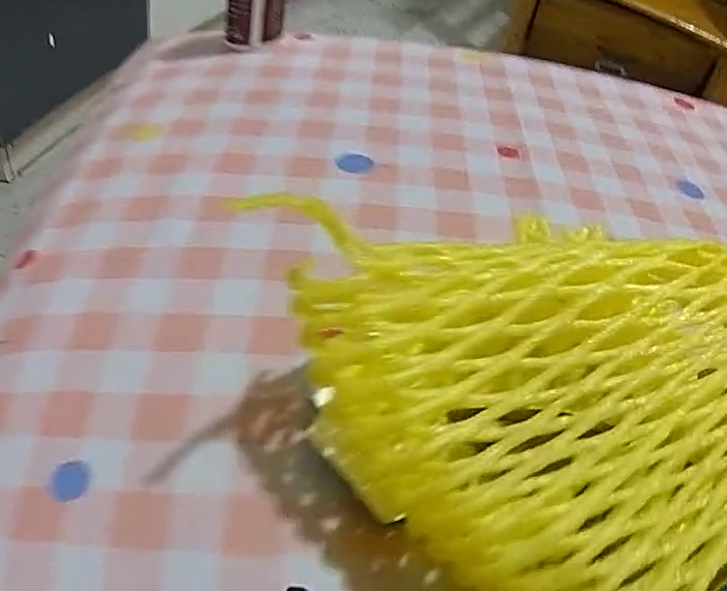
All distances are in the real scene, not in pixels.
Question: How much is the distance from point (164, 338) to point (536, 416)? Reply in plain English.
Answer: The distance is about 11.4 cm.

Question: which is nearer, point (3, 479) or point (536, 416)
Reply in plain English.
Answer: Point (536, 416) is in front.

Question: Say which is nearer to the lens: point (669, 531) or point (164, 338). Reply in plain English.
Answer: Should be point (669, 531).

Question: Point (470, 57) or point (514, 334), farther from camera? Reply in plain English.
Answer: Farther: point (470, 57)

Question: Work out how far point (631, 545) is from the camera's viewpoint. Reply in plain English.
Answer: Roughly 10.9 cm from the viewpoint.

